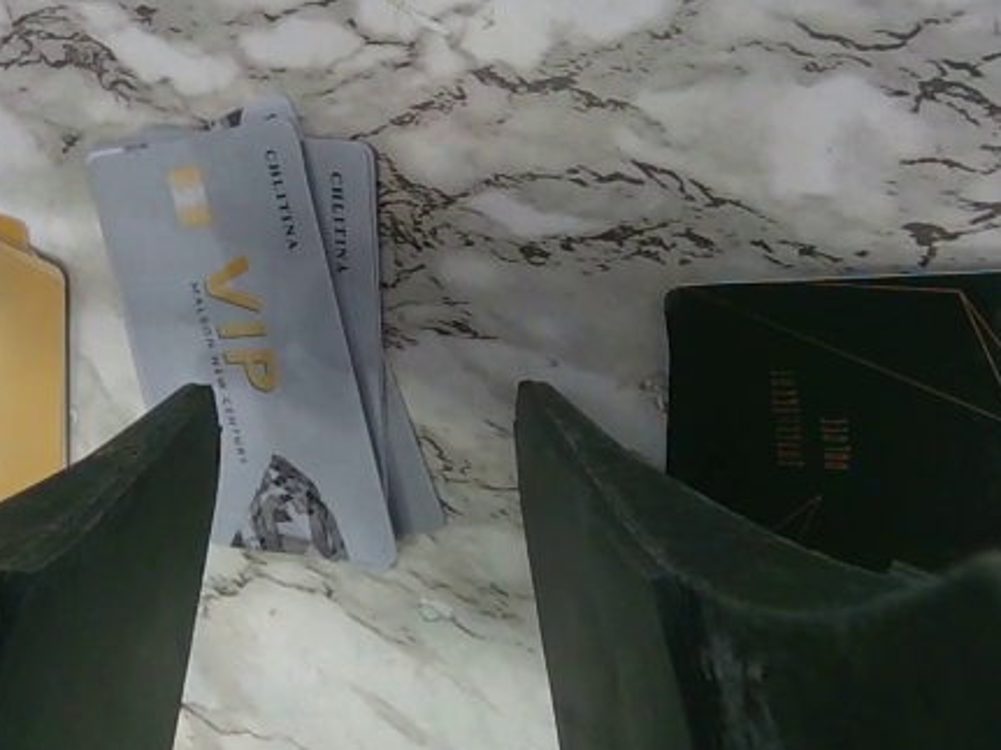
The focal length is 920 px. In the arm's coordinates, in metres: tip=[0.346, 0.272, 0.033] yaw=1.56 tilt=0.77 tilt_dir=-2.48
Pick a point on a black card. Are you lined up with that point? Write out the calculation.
Black card: pixel (937, 419)
Spot straight below the gripper: (415, 366)
Gap right in the picture ~ 0.080 m
Gap up in the picture ~ 0.009 m, ignoring height (the point only appears below the landing spot because of the viewpoint)
Picture right, in the arm's axes = (cos(yaw), sin(yaw)) = (cos(1.56), sin(1.56)) = (0.011, 1.000)
Picture up, in the arm's axes = (-sin(yaw), cos(yaw)) = (-1.000, 0.011)
Move = gap right * picture right + gap up * picture up = 0.080 * (0.011, 1.000) + 0.009 * (-1.000, 0.011) = (-0.008, 0.080) m
Goal = tip + move = (0.346, 0.272) + (-0.008, 0.080) = (0.338, 0.352) m
Distance to move = sqrt((-0.008)**2 + 0.080**2) = 0.080 m
Lined up (within 0.02 m)? 0.080 >= 0.02, so no
